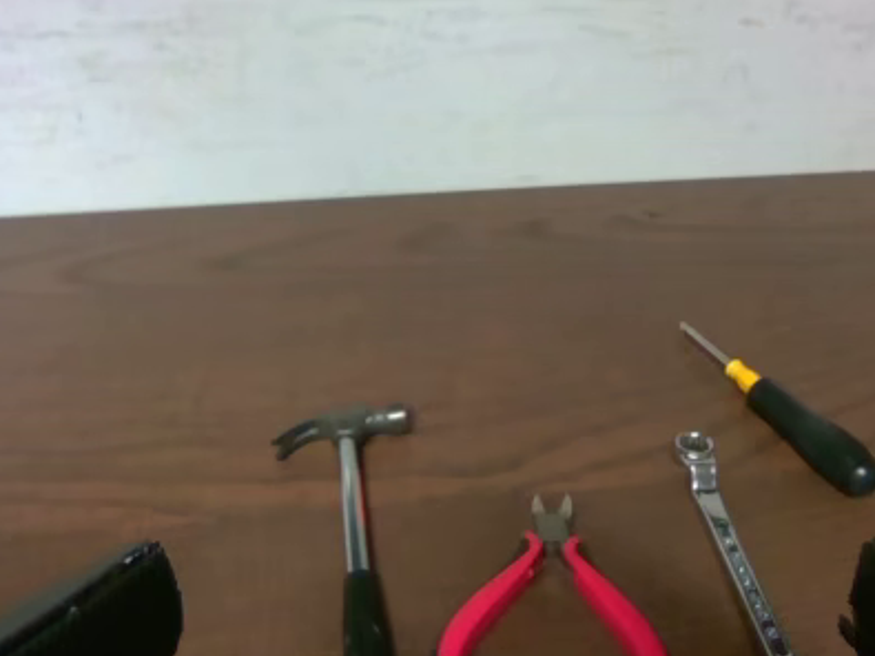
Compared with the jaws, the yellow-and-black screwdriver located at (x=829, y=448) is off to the right.
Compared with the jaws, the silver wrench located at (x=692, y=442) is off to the right.
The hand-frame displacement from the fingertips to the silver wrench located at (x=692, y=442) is 91 mm right, 119 mm down and 223 mm forward.
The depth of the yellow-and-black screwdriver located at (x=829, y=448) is 331 mm.
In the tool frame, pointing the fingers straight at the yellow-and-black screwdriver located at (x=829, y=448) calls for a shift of 150 mm right and 114 mm down.
